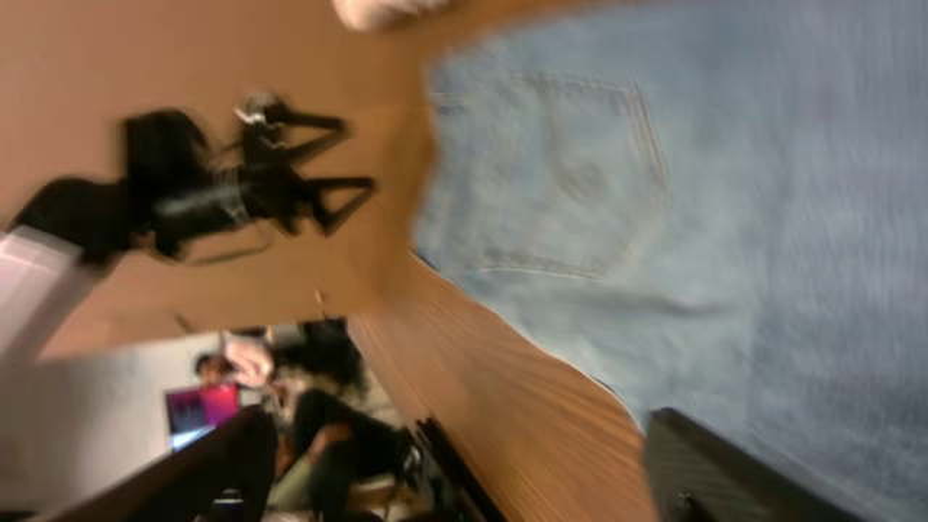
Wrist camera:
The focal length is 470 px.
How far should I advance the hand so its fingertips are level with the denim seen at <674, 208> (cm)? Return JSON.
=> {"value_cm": 16.8}
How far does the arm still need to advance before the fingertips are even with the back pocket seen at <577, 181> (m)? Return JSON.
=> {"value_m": 0.218}
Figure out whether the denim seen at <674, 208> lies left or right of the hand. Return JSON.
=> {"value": "right"}
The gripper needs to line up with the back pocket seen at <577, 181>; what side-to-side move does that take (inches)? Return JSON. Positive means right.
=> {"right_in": 2.9}
